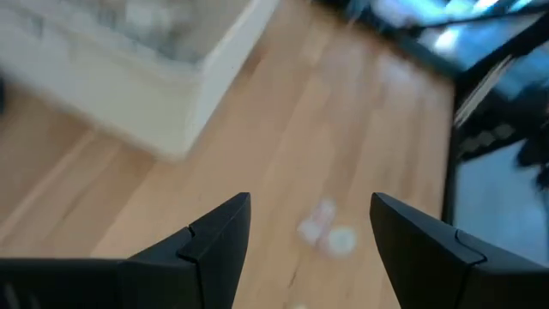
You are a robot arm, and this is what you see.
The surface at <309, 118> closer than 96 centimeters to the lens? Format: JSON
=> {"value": true}
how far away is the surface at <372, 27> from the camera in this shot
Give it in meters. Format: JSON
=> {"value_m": 0.658}
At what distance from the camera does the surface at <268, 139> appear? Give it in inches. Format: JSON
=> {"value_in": 17.8}
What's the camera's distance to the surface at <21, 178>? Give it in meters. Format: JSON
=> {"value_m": 0.317}
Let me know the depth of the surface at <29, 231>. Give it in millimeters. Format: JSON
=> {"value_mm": 302}
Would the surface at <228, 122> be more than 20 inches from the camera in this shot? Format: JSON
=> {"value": false}
